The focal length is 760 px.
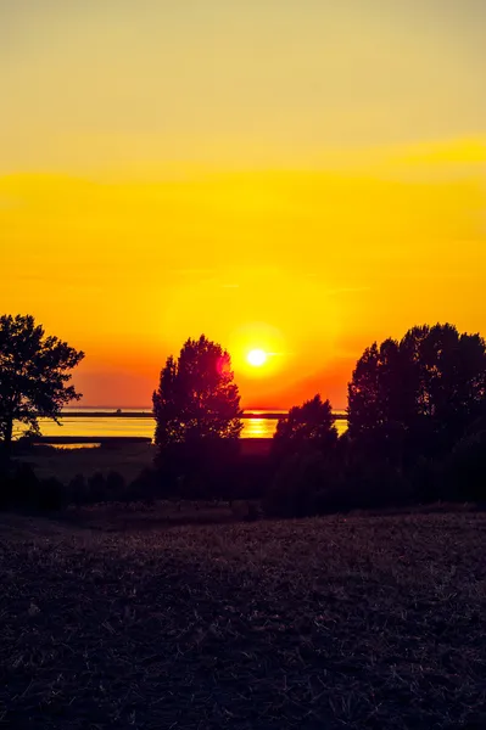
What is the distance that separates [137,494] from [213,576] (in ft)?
118

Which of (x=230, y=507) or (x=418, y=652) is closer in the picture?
(x=418, y=652)

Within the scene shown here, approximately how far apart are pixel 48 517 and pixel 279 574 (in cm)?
2154

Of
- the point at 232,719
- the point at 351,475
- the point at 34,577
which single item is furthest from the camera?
the point at 351,475

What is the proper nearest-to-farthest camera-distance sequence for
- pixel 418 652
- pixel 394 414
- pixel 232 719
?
1. pixel 232 719
2. pixel 418 652
3. pixel 394 414

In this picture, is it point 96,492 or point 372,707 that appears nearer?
point 372,707

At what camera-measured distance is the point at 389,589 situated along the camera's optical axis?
43.4ft

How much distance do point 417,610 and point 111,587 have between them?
16.3 ft

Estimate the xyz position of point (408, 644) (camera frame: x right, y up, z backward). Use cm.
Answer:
(232, -391, -1066)

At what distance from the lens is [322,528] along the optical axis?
72.8 feet

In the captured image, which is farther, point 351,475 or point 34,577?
point 351,475

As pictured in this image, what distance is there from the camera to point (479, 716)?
8.66 m

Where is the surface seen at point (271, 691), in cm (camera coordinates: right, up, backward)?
(34, -391, -912)

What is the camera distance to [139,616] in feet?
37.1

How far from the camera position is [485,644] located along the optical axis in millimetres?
10703

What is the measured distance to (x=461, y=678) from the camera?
31.3 feet

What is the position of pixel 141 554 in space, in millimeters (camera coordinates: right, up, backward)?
(-2044, -3829, -15414)

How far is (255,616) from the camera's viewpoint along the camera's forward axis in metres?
11.4

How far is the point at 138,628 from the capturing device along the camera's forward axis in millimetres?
10875

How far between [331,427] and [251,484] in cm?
897

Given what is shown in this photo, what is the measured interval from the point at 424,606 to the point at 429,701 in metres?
3.44

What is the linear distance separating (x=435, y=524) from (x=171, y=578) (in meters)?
11.5

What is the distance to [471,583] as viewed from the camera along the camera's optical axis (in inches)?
548
